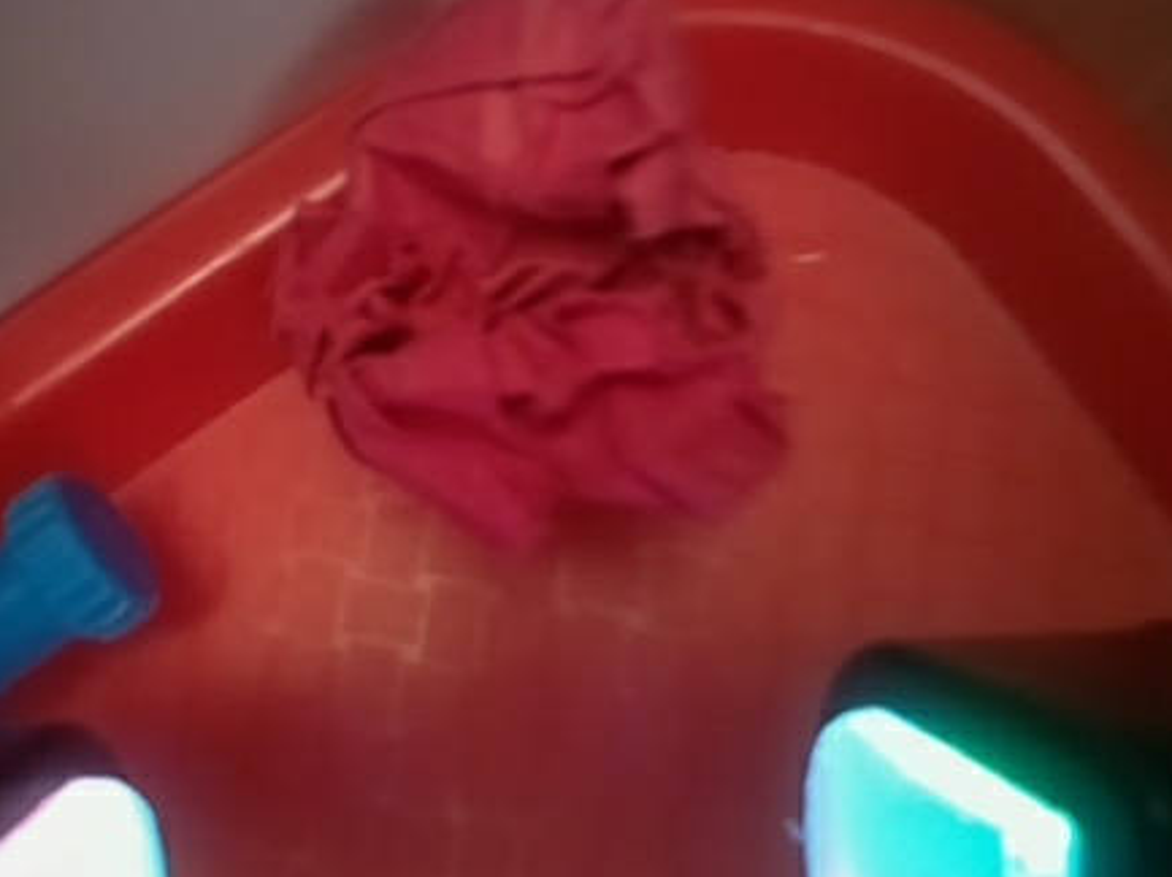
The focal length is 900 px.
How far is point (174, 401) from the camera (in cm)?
10.1
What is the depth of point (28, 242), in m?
0.087
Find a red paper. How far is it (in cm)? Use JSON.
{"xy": [518, 342], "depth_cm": 6.9}
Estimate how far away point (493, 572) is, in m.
0.103
